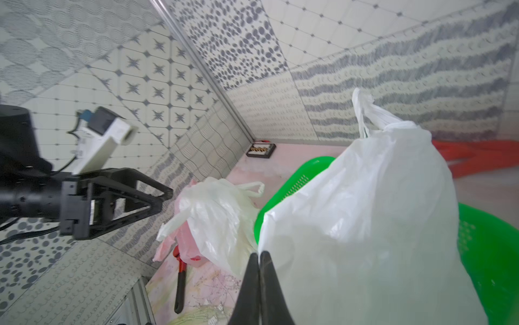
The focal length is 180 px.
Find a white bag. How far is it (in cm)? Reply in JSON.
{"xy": [219, 211], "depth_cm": 40.0}
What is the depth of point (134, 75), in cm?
63.4
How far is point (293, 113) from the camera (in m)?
0.673
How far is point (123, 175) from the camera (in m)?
0.288
